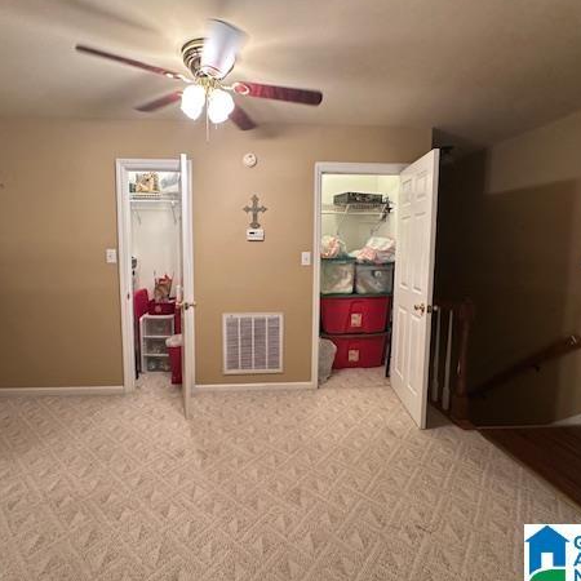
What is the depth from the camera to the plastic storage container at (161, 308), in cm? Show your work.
Edges: (148, 307), (175, 307)
Real size across the line of sight ~ 27.7 cm
Size in pixels = 175 - 148 = 27 px
Focal length ~ 320 px
Depth = focal length * real size / size in pixels = 320 * 27.7 / 27 = 328.3 cm
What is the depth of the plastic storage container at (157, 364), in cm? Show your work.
Edges: (141, 364), (169, 363)
Real size across the line of sight ~ 28.9 cm
Size in pixels = sqrt((169 - 141)**2 + (364 - 363)**2) = 28 px
Depth = focal length * real size / size in pixels = 320 * 28.9 / 28 = 330.3 cm
